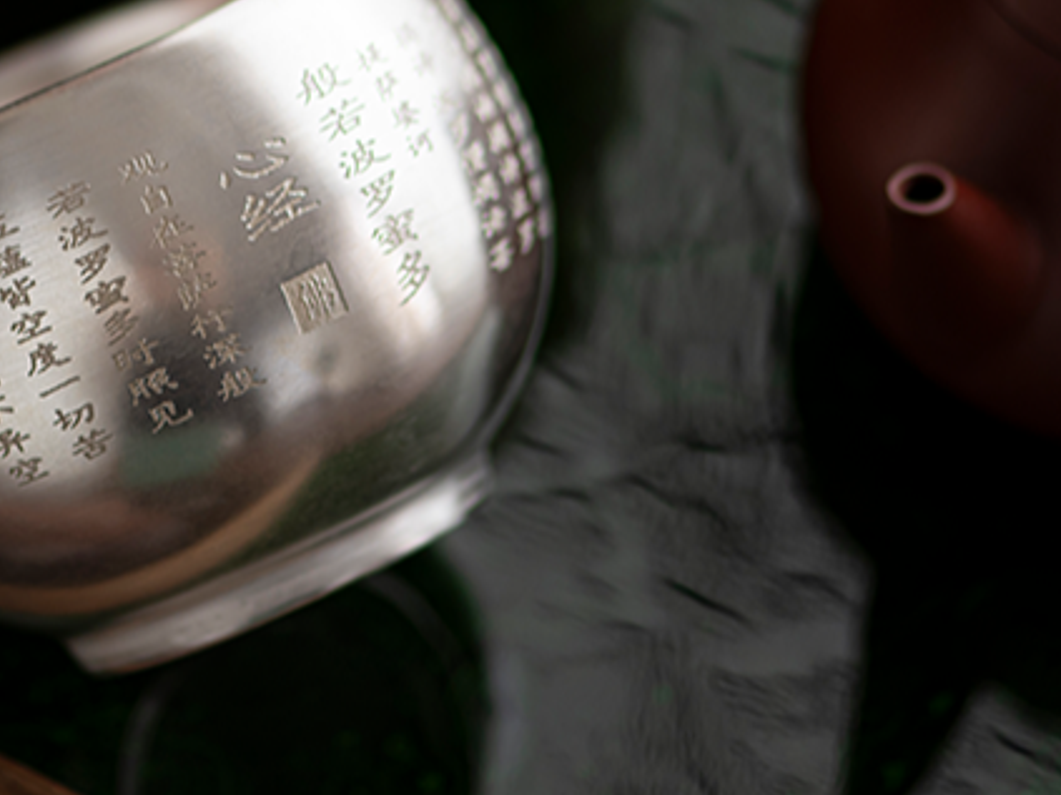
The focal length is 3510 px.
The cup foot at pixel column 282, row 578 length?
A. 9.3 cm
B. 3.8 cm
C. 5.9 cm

B

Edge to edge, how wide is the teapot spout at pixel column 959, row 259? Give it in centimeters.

1.7 cm

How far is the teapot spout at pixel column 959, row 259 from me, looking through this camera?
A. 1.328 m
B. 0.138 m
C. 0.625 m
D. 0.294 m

D

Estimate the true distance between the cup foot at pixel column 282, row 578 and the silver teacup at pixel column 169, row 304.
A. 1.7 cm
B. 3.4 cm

B

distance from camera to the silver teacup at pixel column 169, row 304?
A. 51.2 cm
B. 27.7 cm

B

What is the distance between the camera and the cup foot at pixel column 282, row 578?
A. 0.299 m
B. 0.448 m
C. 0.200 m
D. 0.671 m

A

